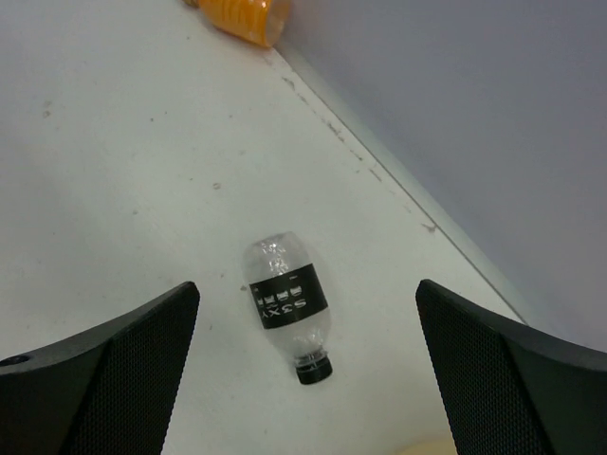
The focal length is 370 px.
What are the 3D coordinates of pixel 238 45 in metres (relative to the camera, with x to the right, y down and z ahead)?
(-0.084, -0.217, 0.428)

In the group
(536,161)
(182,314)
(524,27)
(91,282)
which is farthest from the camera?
(91,282)

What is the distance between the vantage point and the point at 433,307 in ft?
0.421

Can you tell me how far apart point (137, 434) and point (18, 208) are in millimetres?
344

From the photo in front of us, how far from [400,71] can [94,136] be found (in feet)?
1.014

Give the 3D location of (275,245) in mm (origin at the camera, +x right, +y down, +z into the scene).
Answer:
(-31, 11, 329)

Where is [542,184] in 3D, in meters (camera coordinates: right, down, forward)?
(0.200, -0.042, 0.319)

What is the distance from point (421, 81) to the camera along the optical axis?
34.6cm

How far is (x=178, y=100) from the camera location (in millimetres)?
398

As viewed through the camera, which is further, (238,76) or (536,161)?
(238,76)

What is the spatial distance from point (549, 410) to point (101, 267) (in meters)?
0.365

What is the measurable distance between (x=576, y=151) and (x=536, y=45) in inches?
3.38

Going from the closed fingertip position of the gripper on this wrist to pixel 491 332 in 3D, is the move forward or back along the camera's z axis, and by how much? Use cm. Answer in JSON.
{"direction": "back", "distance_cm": 6.0}

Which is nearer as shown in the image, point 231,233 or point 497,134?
point 497,134

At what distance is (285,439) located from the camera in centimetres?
34.5

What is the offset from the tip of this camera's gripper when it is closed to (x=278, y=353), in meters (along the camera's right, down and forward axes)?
(-0.030, 0.098, 0.211)

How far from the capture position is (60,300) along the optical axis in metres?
0.331

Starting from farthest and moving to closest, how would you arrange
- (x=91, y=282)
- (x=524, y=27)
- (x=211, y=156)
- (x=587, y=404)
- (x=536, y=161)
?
(x=211, y=156)
(x=91, y=282)
(x=536, y=161)
(x=524, y=27)
(x=587, y=404)

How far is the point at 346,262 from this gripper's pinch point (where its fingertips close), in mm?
250

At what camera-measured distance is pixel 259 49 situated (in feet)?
1.418

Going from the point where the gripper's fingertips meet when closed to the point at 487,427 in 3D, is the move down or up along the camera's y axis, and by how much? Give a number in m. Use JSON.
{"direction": "down", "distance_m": 0.030}

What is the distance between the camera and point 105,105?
0.380 m

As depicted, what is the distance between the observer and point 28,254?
0.334 metres

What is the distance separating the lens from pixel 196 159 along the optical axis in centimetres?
38.7

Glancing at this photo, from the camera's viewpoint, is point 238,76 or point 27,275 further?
point 238,76

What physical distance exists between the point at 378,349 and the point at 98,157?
341 mm

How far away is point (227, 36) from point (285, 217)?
225mm
